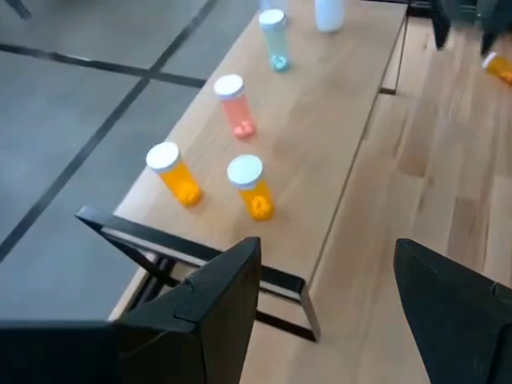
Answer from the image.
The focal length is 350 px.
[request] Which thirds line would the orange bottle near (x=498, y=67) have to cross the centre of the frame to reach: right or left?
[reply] left
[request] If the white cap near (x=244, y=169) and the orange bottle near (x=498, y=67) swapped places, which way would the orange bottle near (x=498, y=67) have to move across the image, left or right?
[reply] left
